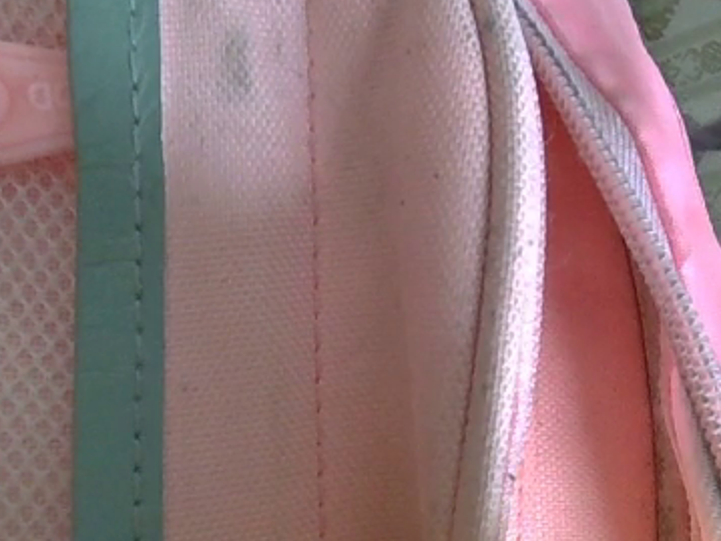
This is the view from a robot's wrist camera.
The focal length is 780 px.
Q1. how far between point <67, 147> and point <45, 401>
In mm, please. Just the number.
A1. 30

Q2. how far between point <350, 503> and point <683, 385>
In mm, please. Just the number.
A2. 44

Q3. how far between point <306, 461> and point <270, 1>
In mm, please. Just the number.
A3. 58

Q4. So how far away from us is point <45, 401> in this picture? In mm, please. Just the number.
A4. 98

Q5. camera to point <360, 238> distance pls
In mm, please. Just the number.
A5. 99

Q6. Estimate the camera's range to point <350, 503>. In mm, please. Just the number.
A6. 95

